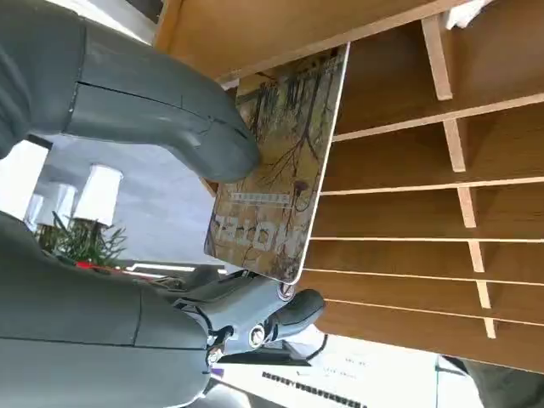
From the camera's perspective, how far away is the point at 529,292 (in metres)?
0.171

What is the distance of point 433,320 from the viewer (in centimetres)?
21.5

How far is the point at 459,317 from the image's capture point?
20.7 cm

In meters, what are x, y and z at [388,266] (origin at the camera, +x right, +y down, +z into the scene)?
(0.058, 0.031, 0.186)

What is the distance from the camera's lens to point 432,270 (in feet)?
0.570

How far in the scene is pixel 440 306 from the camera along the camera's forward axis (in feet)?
0.633

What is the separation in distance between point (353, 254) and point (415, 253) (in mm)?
32

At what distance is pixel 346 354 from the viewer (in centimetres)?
498.0

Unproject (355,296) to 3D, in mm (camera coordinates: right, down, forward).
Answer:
(49, 55, 222)

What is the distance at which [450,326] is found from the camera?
0.209 metres

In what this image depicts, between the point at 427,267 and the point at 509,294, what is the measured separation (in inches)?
1.51

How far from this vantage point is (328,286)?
23.4cm

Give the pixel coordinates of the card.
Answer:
[279, 171]
